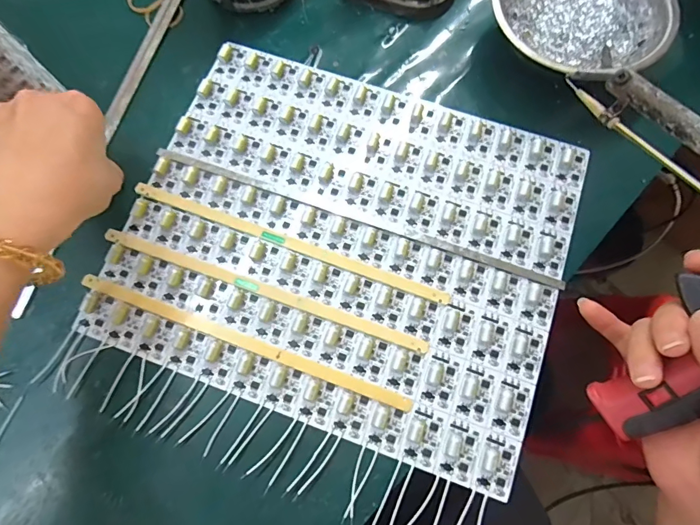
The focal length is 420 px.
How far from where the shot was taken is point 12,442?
0.258 meters

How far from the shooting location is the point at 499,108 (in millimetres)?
361

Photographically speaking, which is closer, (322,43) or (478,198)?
(478,198)

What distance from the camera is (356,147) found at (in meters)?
0.309

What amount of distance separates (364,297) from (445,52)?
0.697 ft

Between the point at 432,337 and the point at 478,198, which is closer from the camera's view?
the point at 432,337

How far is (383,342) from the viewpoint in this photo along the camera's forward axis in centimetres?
26.8

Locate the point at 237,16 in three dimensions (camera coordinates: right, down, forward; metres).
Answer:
(-0.096, -0.209, 0.355)

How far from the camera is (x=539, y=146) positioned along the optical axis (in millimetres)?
302

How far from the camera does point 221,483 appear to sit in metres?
0.245

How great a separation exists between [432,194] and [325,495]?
8.06 inches

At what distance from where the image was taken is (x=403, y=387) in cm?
26.0

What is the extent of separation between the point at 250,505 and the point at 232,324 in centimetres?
10.7

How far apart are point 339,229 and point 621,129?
0.582ft

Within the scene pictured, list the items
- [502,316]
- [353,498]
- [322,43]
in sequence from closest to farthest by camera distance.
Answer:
1. [353,498]
2. [502,316]
3. [322,43]

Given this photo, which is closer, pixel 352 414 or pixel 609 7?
pixel 352 414

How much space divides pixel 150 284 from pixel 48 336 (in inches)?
2.91

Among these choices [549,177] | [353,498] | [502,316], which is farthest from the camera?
[549,177]

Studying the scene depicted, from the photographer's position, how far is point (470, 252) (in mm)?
282

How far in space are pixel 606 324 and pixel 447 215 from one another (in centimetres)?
11.7

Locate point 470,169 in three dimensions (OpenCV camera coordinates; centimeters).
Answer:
(8.8, -6.7, 30.2)

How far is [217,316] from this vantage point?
0.275m

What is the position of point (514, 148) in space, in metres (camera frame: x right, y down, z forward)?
(0.121, -0.084, 0.307)
